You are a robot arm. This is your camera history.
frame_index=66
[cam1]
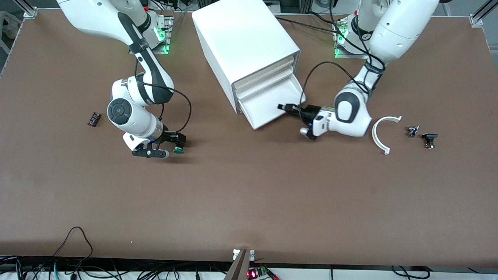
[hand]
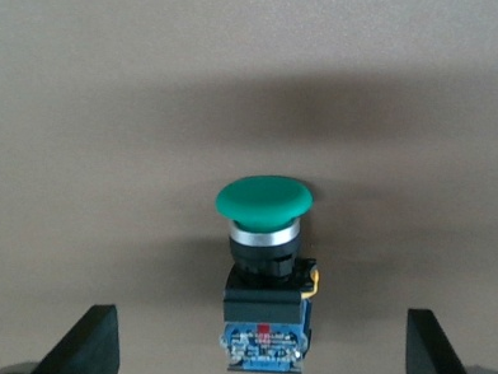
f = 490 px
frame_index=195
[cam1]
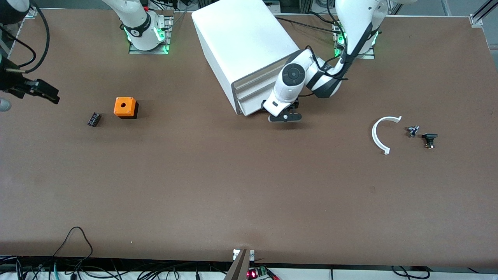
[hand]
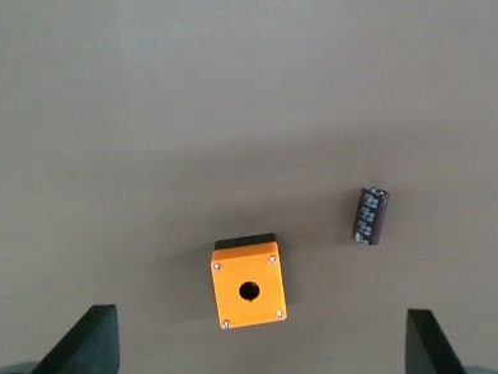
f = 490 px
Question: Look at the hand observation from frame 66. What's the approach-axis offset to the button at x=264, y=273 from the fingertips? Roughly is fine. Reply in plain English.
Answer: 3 cm in the pointing direction.

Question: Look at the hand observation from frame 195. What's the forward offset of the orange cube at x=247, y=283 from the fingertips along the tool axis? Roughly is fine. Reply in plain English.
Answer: Around 35 cm to go.

